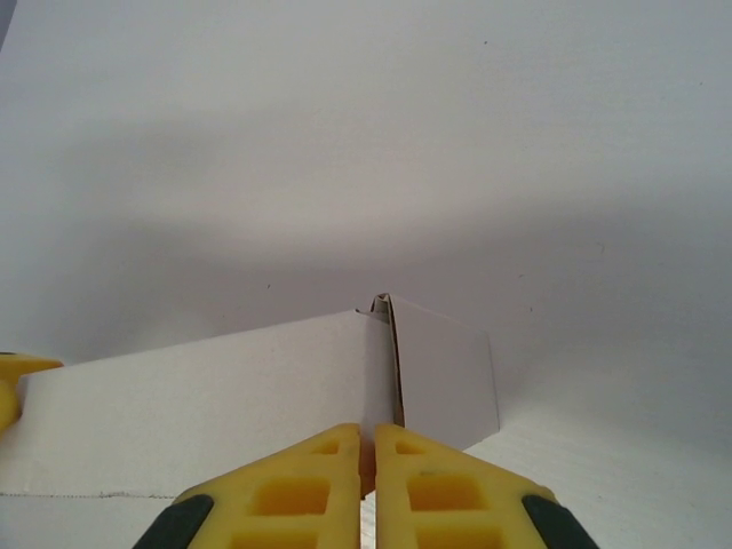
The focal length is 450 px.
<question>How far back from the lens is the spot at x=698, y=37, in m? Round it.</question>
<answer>0.17 m.</answer>
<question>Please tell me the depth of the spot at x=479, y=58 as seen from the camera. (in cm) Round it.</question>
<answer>21 cm.</answer>
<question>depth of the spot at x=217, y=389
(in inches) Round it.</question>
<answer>5 in.</answer>
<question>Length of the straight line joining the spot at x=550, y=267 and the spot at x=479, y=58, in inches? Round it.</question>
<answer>4 in.</answer>
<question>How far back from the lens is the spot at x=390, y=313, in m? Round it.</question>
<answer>0.11 m.</answer>
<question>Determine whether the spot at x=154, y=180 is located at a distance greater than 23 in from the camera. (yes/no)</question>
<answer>No.</answer>
